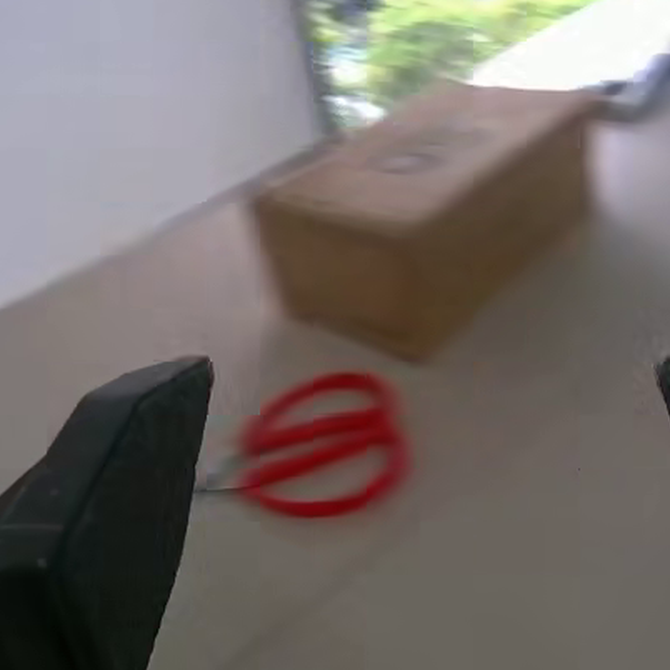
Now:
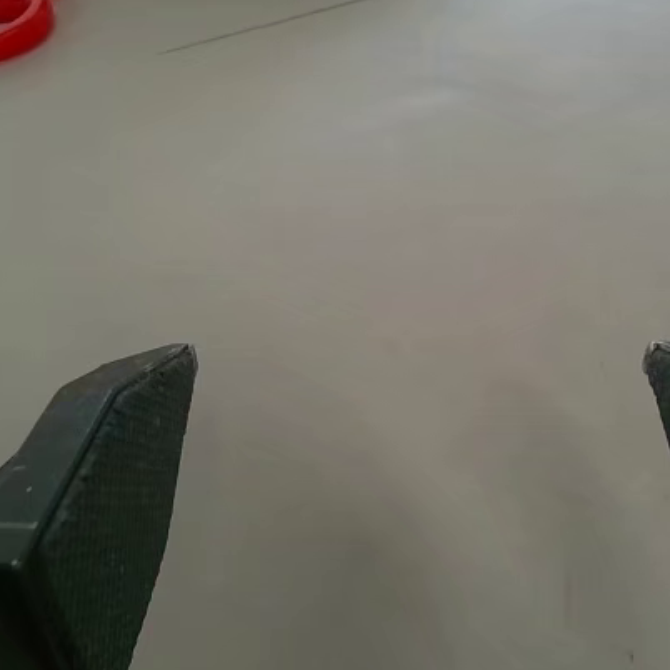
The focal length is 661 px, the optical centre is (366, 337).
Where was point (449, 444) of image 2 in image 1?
out of view
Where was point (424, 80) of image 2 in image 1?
out of view
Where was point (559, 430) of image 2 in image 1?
out of view
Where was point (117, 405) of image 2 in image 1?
on the gripper
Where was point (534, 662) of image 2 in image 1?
out of view
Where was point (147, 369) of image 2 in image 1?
on the gripper
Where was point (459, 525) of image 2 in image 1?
out of view
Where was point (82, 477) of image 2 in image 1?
on the gripper
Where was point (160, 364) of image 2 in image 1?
on the gripper
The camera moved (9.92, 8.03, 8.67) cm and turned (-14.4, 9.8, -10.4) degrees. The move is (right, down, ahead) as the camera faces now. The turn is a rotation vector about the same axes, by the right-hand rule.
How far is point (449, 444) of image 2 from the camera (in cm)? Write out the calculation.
Match in image 1: out of view, so can't triangulate
Depth ≈ 13.1 cm
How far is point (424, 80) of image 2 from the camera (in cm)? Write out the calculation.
Match in image 1: out of view, so can't triangulate
Depth ≈ 22.5 cm
